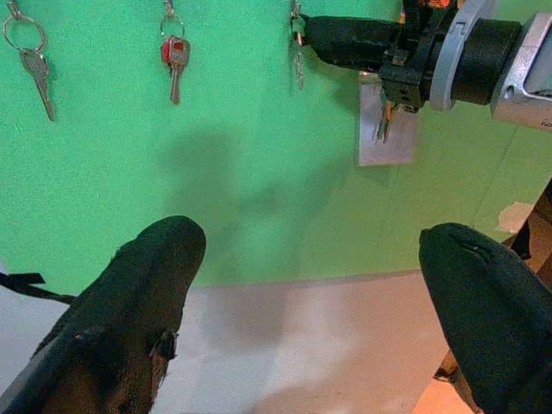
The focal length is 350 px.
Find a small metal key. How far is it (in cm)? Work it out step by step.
Location: (175, 49)
Endpoints: (170, 93), (177, 37)
Span in the image = √((177 - 170)² + (93 - 37)²) = 56 px
Real span ≈ 4.2 cm
Distance = focal length × real span / span in the image = 350 × 4.2 / 56 = 26.2 cm
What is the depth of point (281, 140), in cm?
31.6
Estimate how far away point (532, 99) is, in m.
0.175
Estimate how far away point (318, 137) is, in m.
0.320
